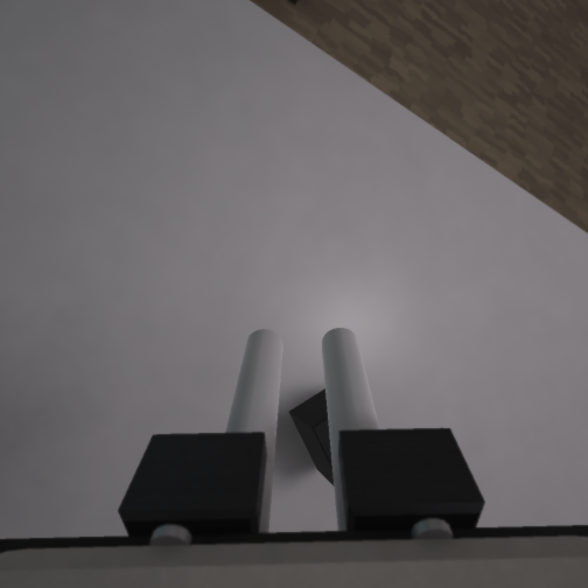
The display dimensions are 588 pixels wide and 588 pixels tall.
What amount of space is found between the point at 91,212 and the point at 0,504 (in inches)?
7.46

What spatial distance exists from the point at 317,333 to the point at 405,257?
0.371ft

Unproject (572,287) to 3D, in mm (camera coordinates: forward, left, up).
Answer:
(381, -315, 7)

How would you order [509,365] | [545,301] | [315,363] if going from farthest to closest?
[545,301], [509,365], [315,363]

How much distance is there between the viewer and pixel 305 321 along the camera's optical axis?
0.29m

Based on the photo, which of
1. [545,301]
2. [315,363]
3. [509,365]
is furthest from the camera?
[545,301]

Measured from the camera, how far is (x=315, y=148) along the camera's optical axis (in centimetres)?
31.0

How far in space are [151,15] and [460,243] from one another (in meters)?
0.34

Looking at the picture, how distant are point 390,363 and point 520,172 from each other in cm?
148.1

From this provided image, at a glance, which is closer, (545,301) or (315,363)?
(315,363)

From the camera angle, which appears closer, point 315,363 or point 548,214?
point 315,363

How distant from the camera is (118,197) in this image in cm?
25.7

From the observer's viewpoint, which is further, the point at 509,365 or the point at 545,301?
the point at 545,301

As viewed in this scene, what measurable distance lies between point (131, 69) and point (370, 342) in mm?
290

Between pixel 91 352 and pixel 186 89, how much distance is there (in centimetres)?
21.5

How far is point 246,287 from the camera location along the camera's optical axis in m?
0.28

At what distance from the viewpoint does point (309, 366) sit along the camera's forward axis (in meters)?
0.28

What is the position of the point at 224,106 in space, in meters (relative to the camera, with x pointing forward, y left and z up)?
(0.290, 0.057, 0.155)

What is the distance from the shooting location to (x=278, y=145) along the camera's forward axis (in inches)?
11.79

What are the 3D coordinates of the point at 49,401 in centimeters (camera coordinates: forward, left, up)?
(23.0, 15.6, -6.9)

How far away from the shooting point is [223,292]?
0.27 metres

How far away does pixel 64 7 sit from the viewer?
0.866 ft

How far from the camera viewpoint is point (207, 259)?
0.885 feet
